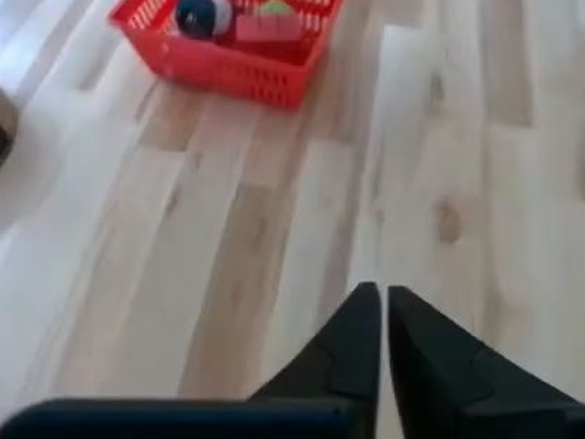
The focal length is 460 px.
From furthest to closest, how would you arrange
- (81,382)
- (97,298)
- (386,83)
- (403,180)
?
1. (386,83)
2. (403,180)
3. (97,298)
4. (81,382)

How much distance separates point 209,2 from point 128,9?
0.193 ft

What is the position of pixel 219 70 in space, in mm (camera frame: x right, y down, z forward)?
(-53, -110, 352)

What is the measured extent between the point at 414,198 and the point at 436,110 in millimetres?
89

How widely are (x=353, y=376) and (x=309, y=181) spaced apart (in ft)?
0.917

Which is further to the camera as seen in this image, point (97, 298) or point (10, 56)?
point (10, 56)

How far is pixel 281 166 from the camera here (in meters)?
0.346

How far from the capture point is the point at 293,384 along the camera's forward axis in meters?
0.062

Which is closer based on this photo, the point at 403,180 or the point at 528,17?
the point at 403,180

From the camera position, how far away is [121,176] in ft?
1.136

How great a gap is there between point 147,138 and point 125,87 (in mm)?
59

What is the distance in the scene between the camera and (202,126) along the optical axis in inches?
14.47

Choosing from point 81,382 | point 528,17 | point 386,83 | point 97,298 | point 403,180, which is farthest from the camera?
point 528,17

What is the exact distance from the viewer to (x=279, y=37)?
0.337m

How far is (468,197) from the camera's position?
32.7 cm

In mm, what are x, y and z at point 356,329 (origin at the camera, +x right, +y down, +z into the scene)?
(11, 19, 79)

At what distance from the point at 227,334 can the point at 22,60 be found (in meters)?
0.299

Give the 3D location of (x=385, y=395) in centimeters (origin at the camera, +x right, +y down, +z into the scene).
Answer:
(5.4, 10.2, 26.0)

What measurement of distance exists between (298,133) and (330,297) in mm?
136

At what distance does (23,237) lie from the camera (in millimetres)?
324

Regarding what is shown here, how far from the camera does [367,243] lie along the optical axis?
1.021ft

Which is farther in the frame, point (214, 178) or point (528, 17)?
point (528, 17)

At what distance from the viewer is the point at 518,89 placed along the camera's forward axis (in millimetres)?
378
